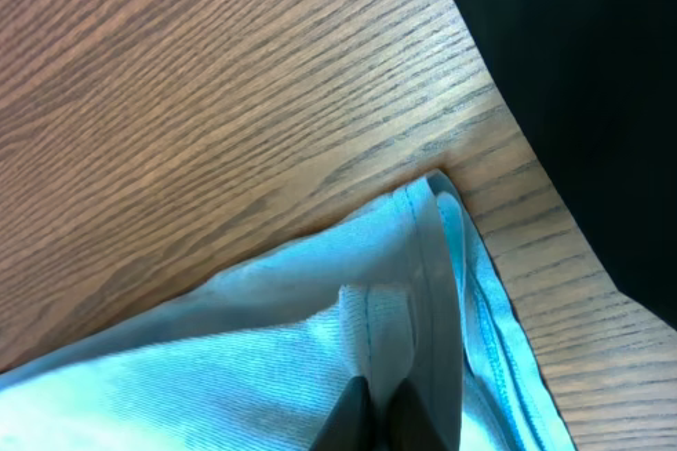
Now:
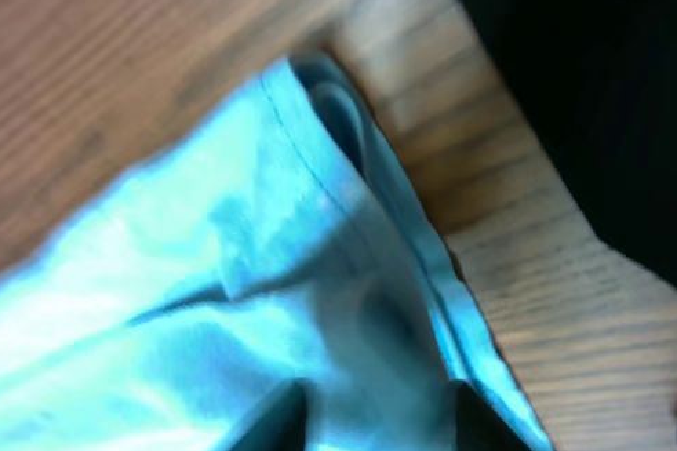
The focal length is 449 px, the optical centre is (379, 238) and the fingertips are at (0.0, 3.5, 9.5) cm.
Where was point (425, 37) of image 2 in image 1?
[501, 154]
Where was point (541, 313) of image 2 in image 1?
[577, 350]
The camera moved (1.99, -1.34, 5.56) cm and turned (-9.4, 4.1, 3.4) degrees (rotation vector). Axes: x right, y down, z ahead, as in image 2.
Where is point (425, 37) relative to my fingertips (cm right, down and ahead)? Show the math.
Same point in image 1: (501, 154)
Lens distortion: small
With the camera's turn undone = (501, 154) rotated by (9.4, -4.1, -3.4) degrees = (464, 70)
Parallax in x = 464 - 425 = 39 px
Pixels from centre = 464 - 379 = 85 px
Depth = (focal length × move right - pixels from centre × move ahead) / parallax = (449 × 1.99 - 85 × 5.56) / 39 = (893.51 - 472.6) / 39 = 420.91 / 39 = 10.8 cm
Right of the camera = (x - centre x) × depth / focal length = (425 - 379) × 10.8 / 449 = 1.1 cm
Down from the camera = (y - centre y) × depth / focal length = (37 - 238) × 10.8 / 449 = -4.8 cm
From the fingertips = (right, down, depth) - fingertips = (1.1, -4.8, 10.8) - (0.0, 3.5, 9.5) = (1.1, -8.3, 1.3) cm
If I closed now, would that point be between the fingertips? no
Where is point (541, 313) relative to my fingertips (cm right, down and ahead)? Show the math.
Same point in image 1: (577, 350)
Lens distortion: small
With the camera's turn undone = (577, 350) rotated by (9.4, -4.1, -3.4) degrees = (539, 262)
Parallax in y = 262 - 313 = -51 px
Pixels from centre = 262 - 238 = 24 px
Depth = (focal length × move down - pixels from centre × move ahead) / parallax = (449 × (-1.34) - 24 × 5.56) / (-51) = (-601.66 - 133.44) / (-51) = -735.1 / (-51) = 14.4 cm
Right of the camera = (x - centre x) × depth / focal length = (541 - 379) × 14.4 / 449 = 5.2 cm
Down from the camera = (y - centre y) × depth / focal length = (313 - 238) × 14.4 / 449 = 2.4 cm
From the fingertips = (right, down, depth) - fingertips = (5.2, 2.4, 14.4) - (0.0, 3.5, 9.5) = (5.2, -1.1, 4.9) cm
If I closed now, would that point be between the fingertips? no
